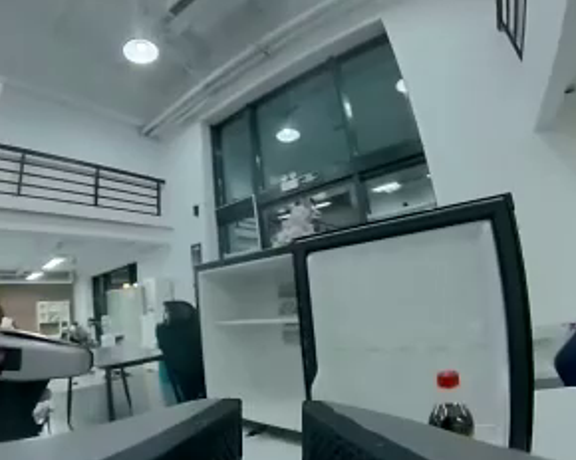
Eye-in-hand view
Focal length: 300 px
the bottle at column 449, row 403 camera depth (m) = 0.34
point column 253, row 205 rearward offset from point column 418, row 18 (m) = 1.58
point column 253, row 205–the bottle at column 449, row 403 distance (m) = 4.68
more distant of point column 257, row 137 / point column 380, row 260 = point column 257, row 137
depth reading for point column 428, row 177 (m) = 3.46
